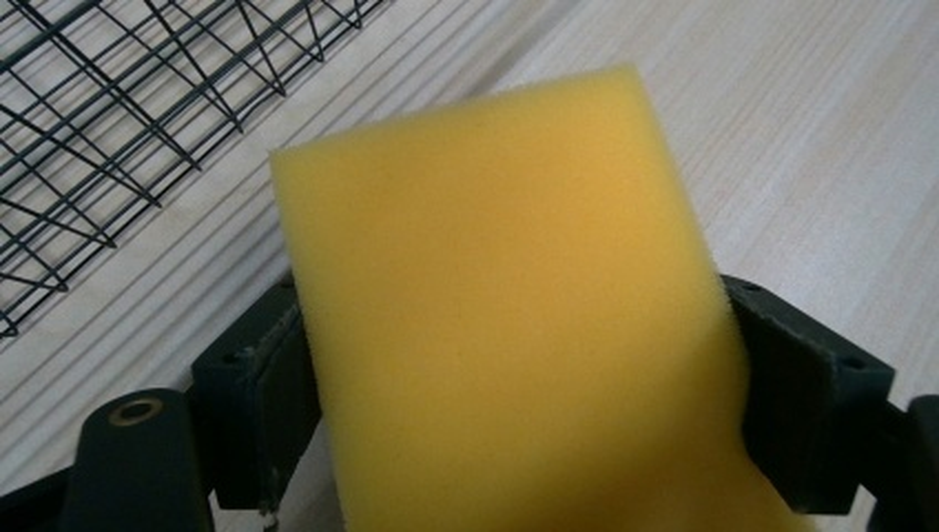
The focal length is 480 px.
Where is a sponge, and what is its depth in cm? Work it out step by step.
Position in the image: (510, 322)
Edges: (319, 388), (725, 296)
Span in pixels = √((725 − 319)² + (388 − 296)²) = 416 px
Actual span ≈ 6.9 cm
Distance from the camera = focal length × actual span / span in pixels = 480 × 6.9 / 416 = 8.0 cm
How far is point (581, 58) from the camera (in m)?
0.131
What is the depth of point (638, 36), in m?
0.134
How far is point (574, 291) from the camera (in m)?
0.078
